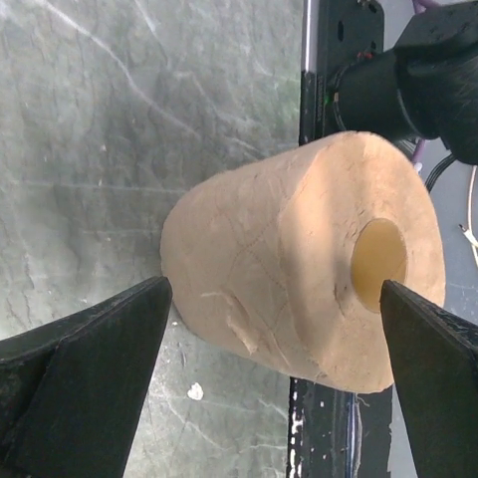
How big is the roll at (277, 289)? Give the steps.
Physical span ≈ 14.2 cm
Edge pixels: (184, 321), (439, 234)
Span in the image = √((439 - 184)² + (321 - 234)²) = 269 px
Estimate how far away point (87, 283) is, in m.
0.192
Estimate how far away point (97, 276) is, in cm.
19.5
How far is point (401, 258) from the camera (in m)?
0.180
